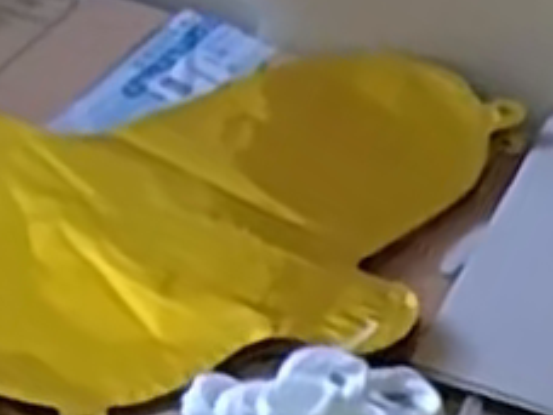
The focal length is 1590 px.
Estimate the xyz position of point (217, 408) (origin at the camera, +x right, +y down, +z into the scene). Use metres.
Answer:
(-0.019, 0.065, 0.513)

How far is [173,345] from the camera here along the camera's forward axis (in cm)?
54.3

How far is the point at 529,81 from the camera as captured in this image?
2.381 feet

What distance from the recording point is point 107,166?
620 mm

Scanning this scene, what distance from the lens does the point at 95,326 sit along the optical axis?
1.814 ft

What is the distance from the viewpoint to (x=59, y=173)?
613 mm

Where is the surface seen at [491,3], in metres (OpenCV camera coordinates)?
(0.096, -0.091, 0.718)

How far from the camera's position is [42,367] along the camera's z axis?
542 mm

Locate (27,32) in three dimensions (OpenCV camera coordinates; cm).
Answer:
(-11.0, -7.7, 70.1)

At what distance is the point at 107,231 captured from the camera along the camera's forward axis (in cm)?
58.8

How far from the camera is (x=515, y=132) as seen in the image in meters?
0.654

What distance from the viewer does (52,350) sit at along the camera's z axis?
547 mm
